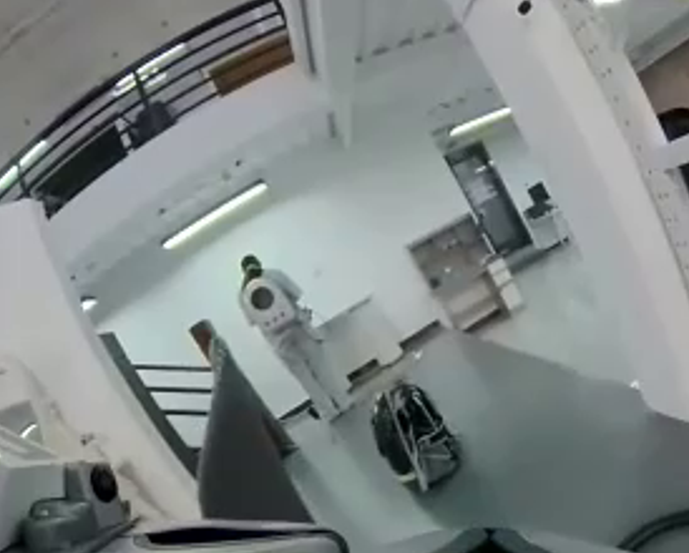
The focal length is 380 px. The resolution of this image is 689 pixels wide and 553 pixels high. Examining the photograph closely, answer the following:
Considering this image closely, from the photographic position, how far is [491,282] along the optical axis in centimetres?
433.8

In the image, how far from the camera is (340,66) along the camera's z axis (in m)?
3.073

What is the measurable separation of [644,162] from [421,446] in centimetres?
117.0

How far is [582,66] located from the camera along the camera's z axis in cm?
70.9

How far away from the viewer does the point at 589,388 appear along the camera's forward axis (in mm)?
1224

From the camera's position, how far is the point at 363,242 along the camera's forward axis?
14.980ft

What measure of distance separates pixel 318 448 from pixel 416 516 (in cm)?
172.8

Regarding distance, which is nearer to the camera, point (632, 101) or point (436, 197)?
point (632, 101)

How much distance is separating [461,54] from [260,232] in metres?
2.916

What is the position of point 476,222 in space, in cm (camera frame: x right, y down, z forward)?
(158.3, -70.6, 453.0)

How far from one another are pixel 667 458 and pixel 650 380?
24.2 centimetres

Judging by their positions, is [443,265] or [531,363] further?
[443,265]

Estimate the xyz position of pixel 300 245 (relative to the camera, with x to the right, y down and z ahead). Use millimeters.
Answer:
(-502, -357, 4574)

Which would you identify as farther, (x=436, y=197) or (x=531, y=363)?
(x=436, y=197)

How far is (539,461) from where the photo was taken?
3.388ft

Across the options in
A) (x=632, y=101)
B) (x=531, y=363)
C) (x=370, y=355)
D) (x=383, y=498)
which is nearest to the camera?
(x=632, y=101)

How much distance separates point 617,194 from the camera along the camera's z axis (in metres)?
0.696

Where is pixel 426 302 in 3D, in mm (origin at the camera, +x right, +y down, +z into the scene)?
(955, 308, 4492)

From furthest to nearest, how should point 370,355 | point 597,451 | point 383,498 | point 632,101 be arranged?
1. point 370,355
2. point 383,498
3. point 597,451
4. point 632,101

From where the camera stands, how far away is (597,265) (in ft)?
2.785

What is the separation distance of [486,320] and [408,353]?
111.0cm

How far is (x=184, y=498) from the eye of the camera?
5.769ft

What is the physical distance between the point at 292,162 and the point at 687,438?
4.632 m
